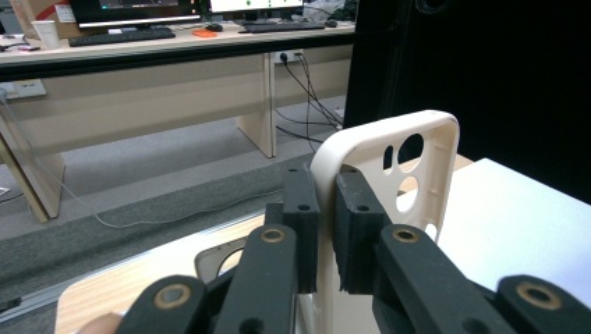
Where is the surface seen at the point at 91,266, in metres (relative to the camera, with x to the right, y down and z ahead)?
(-0.844, 0.411, 1.240)

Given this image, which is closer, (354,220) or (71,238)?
(354,220)

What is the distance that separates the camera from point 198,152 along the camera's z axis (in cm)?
202.2

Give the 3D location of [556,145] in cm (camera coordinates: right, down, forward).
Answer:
(83.6, -7.0, 95.8)

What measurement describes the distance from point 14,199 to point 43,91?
770 mm

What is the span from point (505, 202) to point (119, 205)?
5.415 ft

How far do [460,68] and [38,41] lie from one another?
186.1 centimetres

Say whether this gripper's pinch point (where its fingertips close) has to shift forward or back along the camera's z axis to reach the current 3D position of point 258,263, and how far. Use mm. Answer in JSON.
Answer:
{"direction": "back", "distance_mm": 52}

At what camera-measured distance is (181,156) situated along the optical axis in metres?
1.976

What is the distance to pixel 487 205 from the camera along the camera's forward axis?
520 millimetres

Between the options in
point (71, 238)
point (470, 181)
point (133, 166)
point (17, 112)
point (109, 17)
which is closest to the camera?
point (470, 181)

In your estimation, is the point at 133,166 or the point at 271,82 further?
the point at 133,166

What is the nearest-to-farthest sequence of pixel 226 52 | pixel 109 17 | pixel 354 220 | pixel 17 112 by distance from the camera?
pixel 354 220, pixel 226 52, pixel 17 112, pixel 109 17

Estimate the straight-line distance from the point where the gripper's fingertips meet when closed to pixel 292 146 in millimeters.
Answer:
1964

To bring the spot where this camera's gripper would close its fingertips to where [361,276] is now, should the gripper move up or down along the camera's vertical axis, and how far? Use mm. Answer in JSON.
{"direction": "down", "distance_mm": 22}

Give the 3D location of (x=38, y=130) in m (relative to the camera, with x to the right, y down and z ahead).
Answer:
(-1.098, -0.159, 1.281)

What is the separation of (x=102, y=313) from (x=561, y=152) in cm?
125.4

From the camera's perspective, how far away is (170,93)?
57.93 inches

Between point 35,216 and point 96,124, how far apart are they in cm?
59.2

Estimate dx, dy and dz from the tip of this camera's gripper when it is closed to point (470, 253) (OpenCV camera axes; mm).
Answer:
(241, 117, 316)

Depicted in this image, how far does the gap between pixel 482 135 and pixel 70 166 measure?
7.357 ft

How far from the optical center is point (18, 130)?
1.247 m

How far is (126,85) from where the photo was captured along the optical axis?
1.362 metres

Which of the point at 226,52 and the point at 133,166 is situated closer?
the point at 226,52

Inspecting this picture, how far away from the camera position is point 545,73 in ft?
3.079

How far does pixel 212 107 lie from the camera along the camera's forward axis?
63.30 inches

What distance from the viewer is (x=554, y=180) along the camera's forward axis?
991mm
